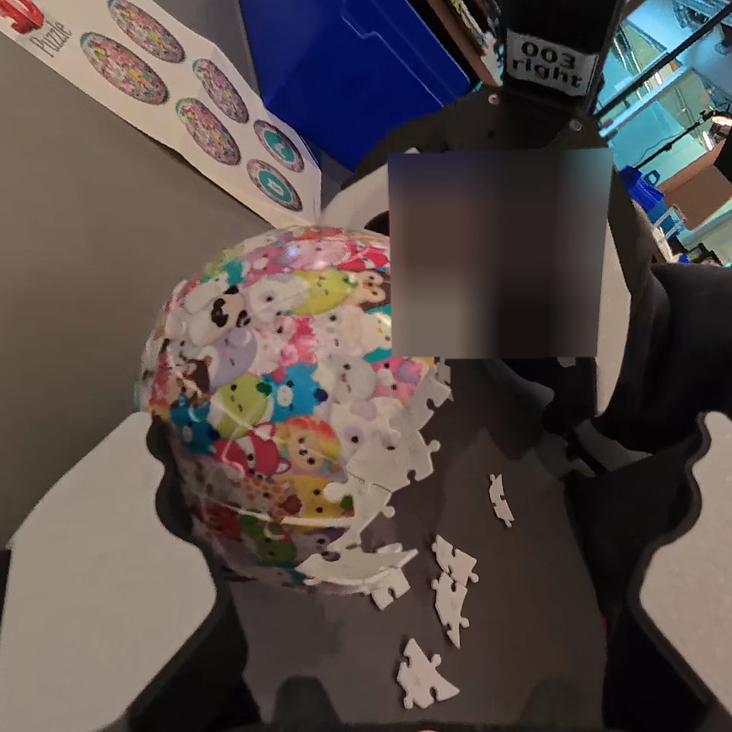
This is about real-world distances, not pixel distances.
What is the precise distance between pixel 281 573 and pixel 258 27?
0.48 metres

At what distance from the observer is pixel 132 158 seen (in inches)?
11.64

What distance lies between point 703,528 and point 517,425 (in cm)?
42.3

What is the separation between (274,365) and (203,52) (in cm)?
36.7

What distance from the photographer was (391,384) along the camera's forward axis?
126 mm

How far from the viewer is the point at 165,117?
33.5 centimetres

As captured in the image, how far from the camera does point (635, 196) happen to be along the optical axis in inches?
109.70

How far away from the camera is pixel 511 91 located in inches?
9.53

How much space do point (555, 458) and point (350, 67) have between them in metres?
0.41

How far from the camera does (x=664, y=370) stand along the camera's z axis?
0.43m

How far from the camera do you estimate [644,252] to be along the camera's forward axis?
23.3cm

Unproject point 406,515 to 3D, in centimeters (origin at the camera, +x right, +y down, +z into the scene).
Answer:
(2.8, 9.5, 28.9)

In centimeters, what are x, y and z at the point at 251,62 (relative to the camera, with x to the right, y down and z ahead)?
(-8.8, -25.0, 46.8)

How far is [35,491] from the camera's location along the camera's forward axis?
17.3 centimetres

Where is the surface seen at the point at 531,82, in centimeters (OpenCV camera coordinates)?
(7.9, -12.7, 23.3)

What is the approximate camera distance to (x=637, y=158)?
192.16 inches
